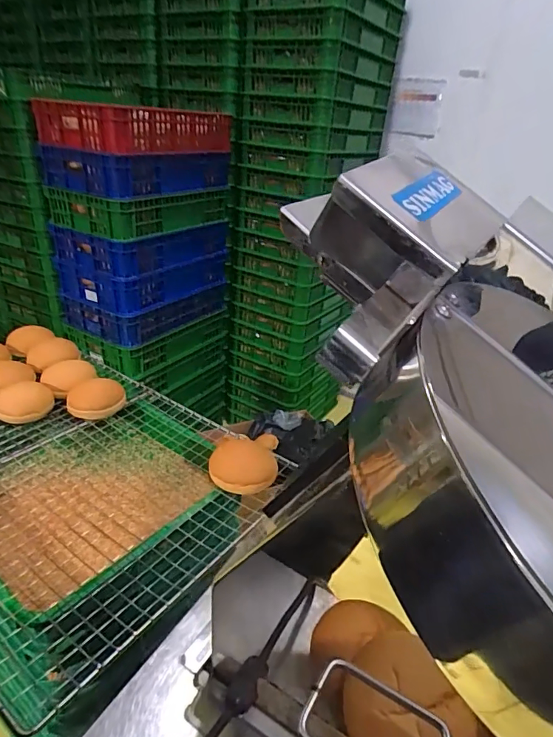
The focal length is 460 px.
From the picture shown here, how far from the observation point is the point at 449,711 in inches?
14.77

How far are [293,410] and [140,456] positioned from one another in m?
1.29

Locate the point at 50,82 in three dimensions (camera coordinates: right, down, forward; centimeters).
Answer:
(-73.0, -92.6, 148.8)

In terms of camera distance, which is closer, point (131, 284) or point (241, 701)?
point (241, 701)

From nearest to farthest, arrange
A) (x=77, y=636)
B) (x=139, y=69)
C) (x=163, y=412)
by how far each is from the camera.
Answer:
(x=77, y=636)
(x=163, y=412)
(x=139, y=69)

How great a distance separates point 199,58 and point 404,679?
2003mm

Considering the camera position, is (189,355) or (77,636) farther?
(189,355)

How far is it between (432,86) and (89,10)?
4.965 feet

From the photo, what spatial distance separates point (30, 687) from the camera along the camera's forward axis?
0.50 metres

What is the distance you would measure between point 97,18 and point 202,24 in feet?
1.52

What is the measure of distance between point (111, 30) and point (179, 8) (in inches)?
13.25

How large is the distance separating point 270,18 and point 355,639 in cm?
182.5

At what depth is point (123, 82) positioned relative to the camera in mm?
1923

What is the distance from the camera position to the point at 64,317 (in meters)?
1.80

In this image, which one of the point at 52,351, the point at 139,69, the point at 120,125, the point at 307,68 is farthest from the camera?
the point at 139,69

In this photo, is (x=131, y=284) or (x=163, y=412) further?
(x=131, y=284)

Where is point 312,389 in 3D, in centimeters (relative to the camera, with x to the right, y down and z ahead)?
(17.0, 10.0, 218.1)

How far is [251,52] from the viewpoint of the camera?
1.65 meters

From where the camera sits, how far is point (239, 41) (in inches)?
65.32

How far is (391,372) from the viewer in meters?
0.27

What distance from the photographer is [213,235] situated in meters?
1.90

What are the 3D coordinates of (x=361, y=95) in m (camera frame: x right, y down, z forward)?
(0.314, -1.005, 1.693)

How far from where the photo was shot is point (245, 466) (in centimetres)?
80.5
